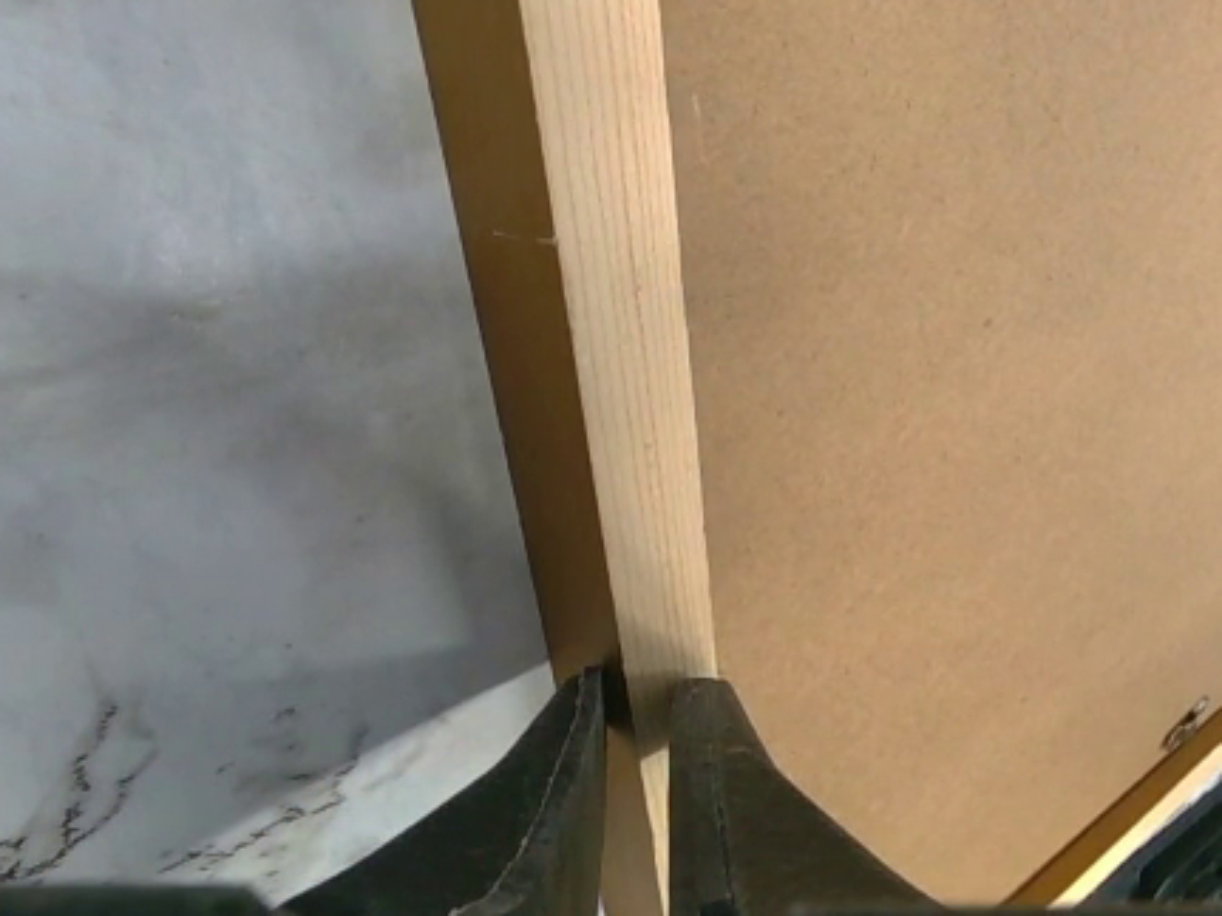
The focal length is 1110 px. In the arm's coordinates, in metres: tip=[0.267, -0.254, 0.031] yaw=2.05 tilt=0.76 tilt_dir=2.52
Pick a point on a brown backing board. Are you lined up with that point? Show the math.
Brown backing board: at (1095, 185)
Where the gripper would land if lowered vertically: (581, 653)
Gap right in the image ≈ 0.098 m
Gap up in the image ≈ 0.052 m
Image right, in the arm's axes = (cos(yaw), sin(yaw)) = (cos(2.05), sin(2.05)) = (-0.461, 0.887)
Image up, in the arm's axes = (-sin(yaw), cos(yaw)) = (-0.887, -0.461)
Move = gap right * image right + gap up * image up = 0.098 * (-0.461, 0.887) + 0.052 * (-0.887, -0.461) = (-0.091, 0.063) m
Target = tip + move = (0.267, -0.254) + (-0.091, 0.063) = (0.176, -0.191) m
Distance to move = sqrt((-0.091)^2 + 0.063^2) = 0.111 m
Lined up (within 0.02 m)? 0.111 >= 0.02, so no
